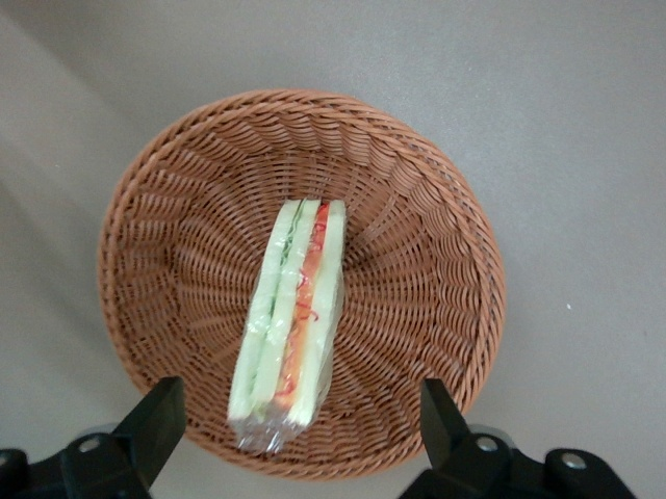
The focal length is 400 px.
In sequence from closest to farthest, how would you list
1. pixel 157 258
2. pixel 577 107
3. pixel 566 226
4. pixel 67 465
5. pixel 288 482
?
pixel 67 465
pixel 577 107
pixel 566 226
pixel 157 258
pixel 288 482

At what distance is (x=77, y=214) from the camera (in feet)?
1.138

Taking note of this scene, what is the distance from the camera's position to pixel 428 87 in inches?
11.21

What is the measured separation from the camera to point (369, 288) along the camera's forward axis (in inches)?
12.27

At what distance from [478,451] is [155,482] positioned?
42.7cm

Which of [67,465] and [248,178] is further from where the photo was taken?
[248,178]

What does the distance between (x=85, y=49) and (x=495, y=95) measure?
30.9cm

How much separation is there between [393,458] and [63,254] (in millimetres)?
331

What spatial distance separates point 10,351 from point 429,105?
44.9 cm

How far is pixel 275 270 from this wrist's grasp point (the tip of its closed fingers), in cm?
10.5

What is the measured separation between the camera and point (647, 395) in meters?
0.322

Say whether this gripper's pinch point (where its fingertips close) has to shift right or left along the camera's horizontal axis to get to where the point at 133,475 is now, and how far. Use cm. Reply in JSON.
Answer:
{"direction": "left", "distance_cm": 3.2}

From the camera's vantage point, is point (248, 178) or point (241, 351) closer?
point (241, 351)

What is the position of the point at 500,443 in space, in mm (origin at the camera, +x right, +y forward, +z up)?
(42, 103, -49)

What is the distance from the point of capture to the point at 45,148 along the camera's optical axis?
1.097 ft

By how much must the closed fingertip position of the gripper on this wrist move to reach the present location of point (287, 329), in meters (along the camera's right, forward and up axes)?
(-0.016, 0.073, 0.009)

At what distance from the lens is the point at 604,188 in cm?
28.7

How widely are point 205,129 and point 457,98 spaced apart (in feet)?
0.573

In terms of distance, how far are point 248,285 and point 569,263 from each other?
249 mm

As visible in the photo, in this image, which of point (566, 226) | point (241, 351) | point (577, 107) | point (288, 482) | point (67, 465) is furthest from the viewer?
point (288, 482)

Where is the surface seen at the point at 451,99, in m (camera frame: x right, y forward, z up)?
(0.082, 0.285, 0.110)

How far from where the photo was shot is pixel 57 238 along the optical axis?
1.166ft

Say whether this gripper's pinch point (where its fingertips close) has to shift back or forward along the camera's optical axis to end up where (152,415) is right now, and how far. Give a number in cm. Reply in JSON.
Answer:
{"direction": "back", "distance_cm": 4.2}

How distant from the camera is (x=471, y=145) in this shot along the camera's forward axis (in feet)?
0.954

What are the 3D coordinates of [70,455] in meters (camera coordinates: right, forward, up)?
(-0.066, 0.100, -0.050)

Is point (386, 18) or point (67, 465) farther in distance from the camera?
point (386, 18)

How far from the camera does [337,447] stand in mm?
324
